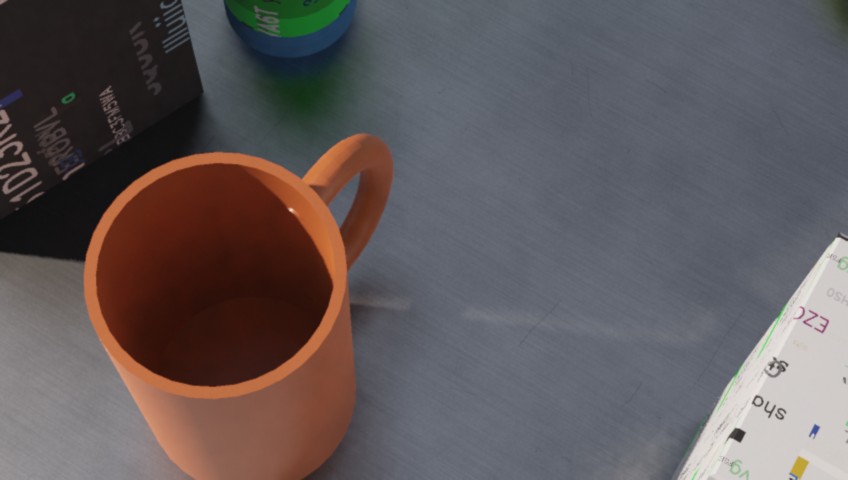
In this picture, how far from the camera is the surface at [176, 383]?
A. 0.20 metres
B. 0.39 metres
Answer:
B.
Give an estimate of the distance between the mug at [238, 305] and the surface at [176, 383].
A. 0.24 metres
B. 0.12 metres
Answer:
B.
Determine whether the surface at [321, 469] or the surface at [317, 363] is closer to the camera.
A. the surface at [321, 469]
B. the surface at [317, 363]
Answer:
B.
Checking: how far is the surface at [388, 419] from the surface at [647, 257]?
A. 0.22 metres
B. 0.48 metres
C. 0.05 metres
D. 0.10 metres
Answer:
D.
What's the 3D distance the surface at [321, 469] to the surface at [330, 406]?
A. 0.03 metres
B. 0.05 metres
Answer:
B.
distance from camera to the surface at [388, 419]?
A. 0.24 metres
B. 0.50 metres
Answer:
B.
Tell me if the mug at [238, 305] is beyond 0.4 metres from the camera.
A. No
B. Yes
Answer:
B.
